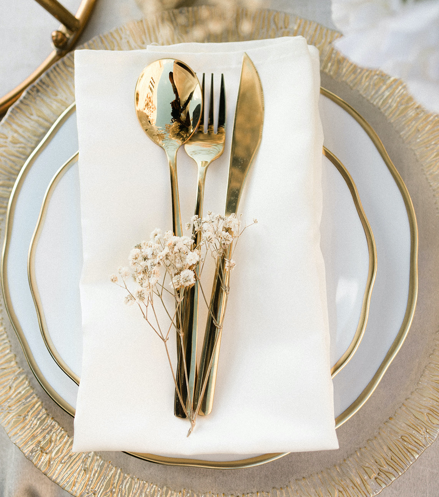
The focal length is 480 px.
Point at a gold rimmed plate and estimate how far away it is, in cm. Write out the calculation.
Location: (68, 252)
Edge pixels: (31, 282), (374, 269)
Size in pixels = √((374 − 31)² + (282 − 269)²) = 343 px
Actual size ≈ 23.0 cm
Distance = focal length × actual size ÷ size in pixels = 480 × 23.0 ÷ 343 = 32.2 cm
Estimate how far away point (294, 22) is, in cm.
36.8
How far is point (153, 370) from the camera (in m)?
0.30
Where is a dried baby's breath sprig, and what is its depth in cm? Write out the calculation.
Location: (175, 277)
Edge pixels: (187, 434), (193, 217)
Size in pixels = √((193 − 187)² + (434 − 217)²) = 217 px
Actual size ≈ 12.6 cm
Distance = focal length × actual size ÷ size in pixels = 480 × 12.6 ÷ 217 = 27.9 cm
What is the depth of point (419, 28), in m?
0.16
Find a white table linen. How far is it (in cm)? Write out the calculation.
Location: (261, 275)
Edge pixels: (196, 46), (214, 451)
Size in pixels = √((214 − 196)² + (451 − 46)²) = 405 px
Actual size ≈ 25.5 cm
Distance = focal length × actual size ÷ size in pixels = 480 × 25.5 ÷ 405 = 30.2 cm
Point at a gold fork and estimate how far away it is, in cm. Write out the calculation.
Location: (204, 158)
Edge pixels: (181, 417), (211, 76)
Size in pixels = √((211 − 181)² + (417 − 76)²) = 342 px
Actual size ≈ 22.4 cm
Distance = focal length × actual size ÷ size in pixels = 480 × 22.4 ÷ 342 = 31.4 cm
